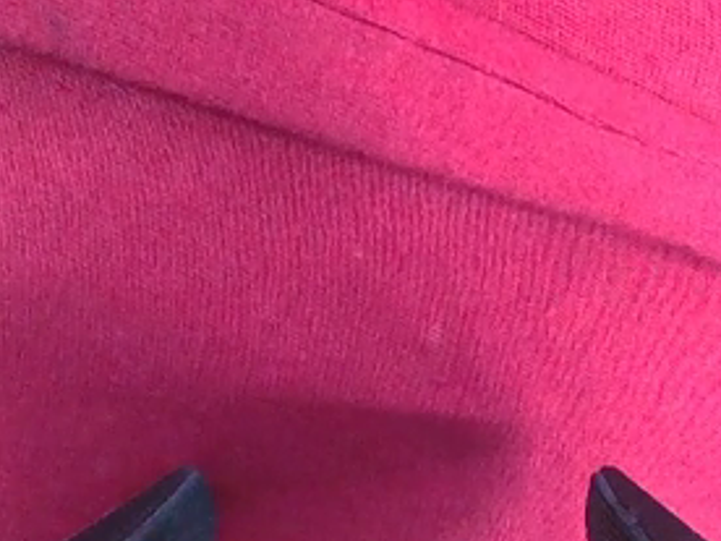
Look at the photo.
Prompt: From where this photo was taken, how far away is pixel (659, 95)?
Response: Approximately 15.6 centimeters

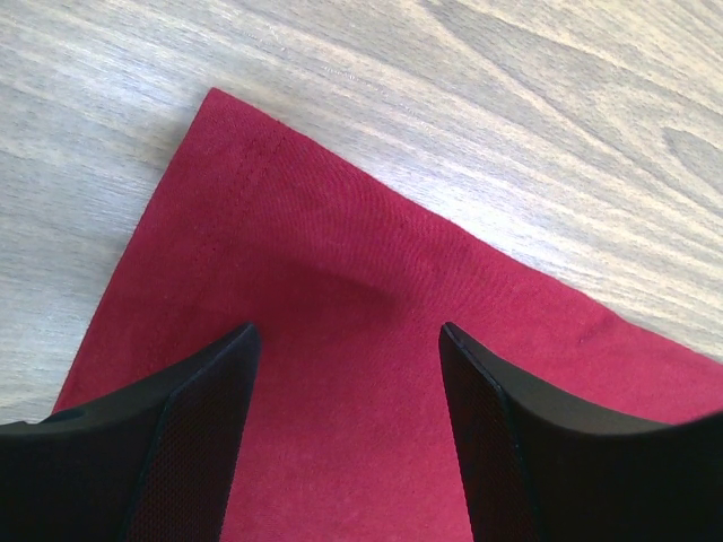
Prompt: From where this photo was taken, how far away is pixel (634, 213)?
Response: Approximately 19.5 centimeters

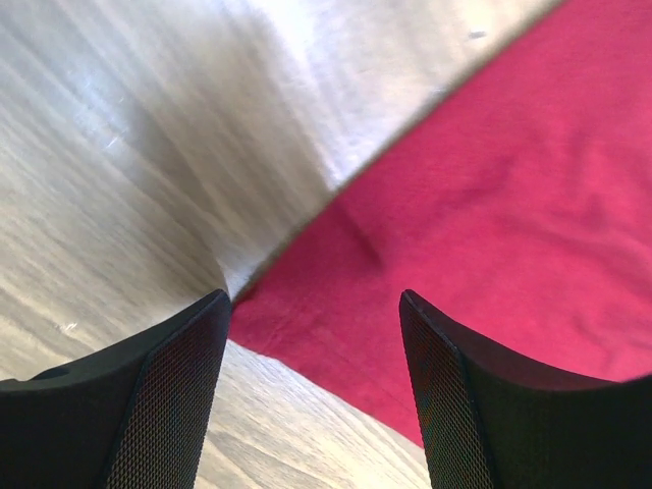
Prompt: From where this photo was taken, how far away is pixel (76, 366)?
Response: Approximately 8.1 centimeters

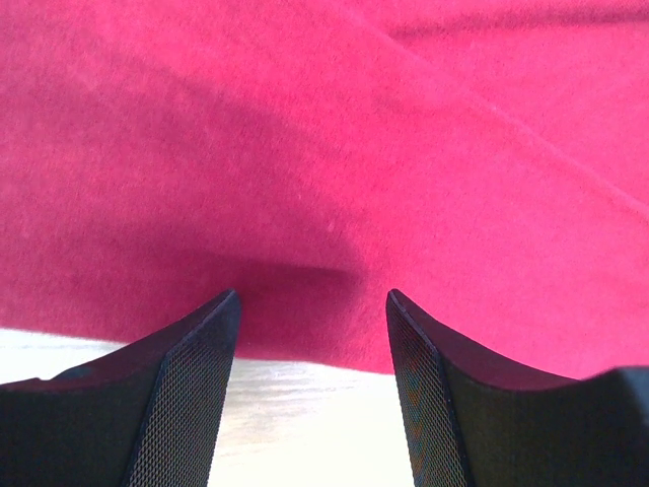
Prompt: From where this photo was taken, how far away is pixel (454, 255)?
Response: Approximately 18.0 centimeters

